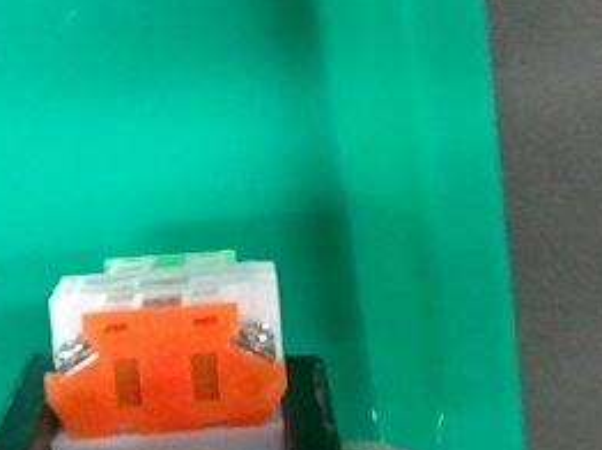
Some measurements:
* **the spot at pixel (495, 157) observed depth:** 0.160 meters
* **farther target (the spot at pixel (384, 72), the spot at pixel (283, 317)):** The spot at pixel (283, 317)
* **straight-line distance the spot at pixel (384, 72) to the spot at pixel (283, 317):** 0.064 meters
